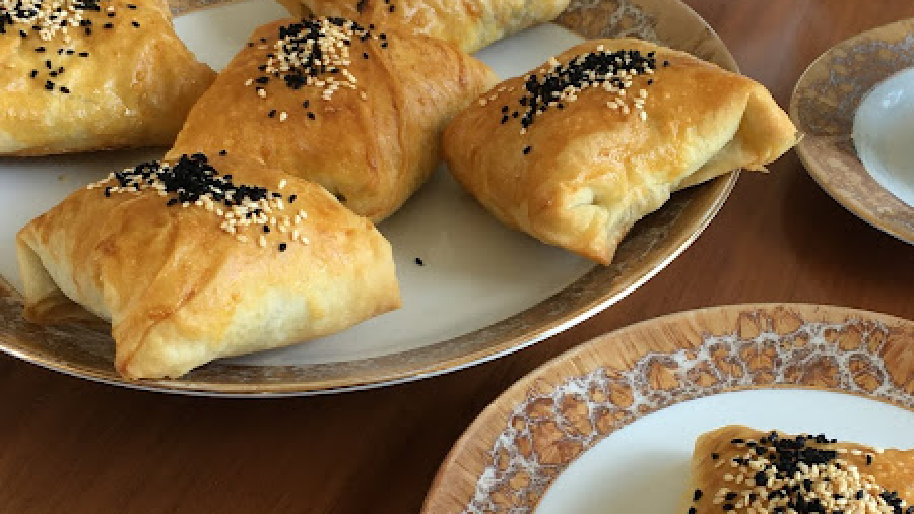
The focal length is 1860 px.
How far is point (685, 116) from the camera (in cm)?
54.0
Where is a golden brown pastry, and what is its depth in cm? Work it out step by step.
Position in the image: (206, 261)
Endpoints: (19, 261), (393, 265)
Apparent span = √((393 - 19)² + (265 - 261)²) = 374 px
Real span ≈ 9.8 cm
Distance from the camera = focal length · real span / apparent span = 1860 · 9.8 / 374 = 48.7 cm
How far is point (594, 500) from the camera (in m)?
0.46
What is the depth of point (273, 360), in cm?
49.7
